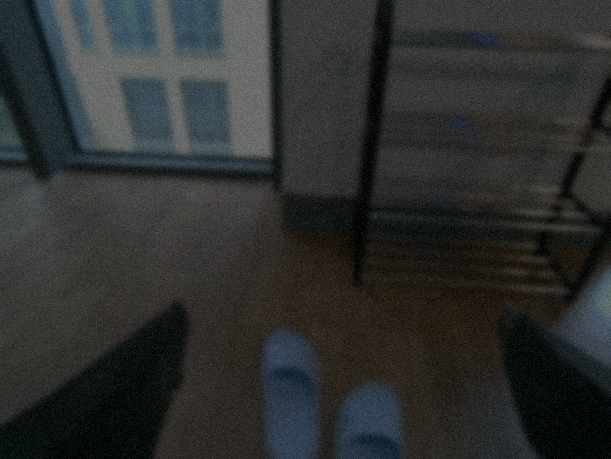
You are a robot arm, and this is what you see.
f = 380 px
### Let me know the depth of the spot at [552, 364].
around 78 millimeters

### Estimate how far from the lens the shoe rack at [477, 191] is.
around 955 millimeters

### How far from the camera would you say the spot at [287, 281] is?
around 885 millimeters

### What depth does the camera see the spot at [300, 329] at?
around 764 millimeters

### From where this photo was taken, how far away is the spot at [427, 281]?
around 872 millimeters

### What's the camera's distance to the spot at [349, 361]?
around 702 millimeters

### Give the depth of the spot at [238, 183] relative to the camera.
around 1354 millimeters

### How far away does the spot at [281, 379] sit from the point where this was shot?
around 634 millimeters

